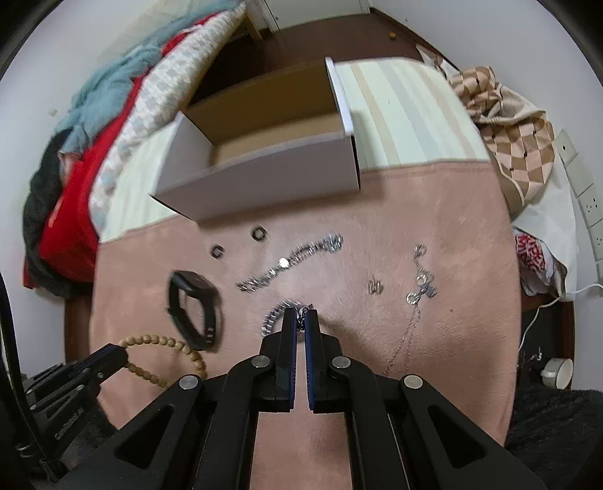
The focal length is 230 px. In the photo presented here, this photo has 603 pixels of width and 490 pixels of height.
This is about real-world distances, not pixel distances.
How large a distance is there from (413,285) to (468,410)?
0.375 ft

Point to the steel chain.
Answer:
[274, 314]

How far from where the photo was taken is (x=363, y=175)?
19.0 cm

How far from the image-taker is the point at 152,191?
0.173 meters

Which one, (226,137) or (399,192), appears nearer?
(399,192)

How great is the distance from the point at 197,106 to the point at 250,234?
162 millimetres

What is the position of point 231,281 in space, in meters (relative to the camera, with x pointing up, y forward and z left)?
(-0.023, 0.199, 0.061)

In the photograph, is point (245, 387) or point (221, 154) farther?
point (221, 154)

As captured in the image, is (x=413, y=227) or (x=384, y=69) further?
(x=384, y=69)

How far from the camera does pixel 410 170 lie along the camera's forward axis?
17.9 cm

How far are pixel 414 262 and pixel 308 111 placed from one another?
19.2 cm

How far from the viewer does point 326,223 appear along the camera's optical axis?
18.8 cm

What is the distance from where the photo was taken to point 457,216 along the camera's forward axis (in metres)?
0.156

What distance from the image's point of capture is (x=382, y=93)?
211 millimetres

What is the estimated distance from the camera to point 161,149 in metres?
0.315

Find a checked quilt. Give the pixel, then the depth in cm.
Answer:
[162,87], 44.2 cm

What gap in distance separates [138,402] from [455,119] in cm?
49.7

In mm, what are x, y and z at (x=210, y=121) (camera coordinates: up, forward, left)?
(157, 223, 104)

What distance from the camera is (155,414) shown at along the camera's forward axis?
0.044 metres

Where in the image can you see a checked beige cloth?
(505,124)
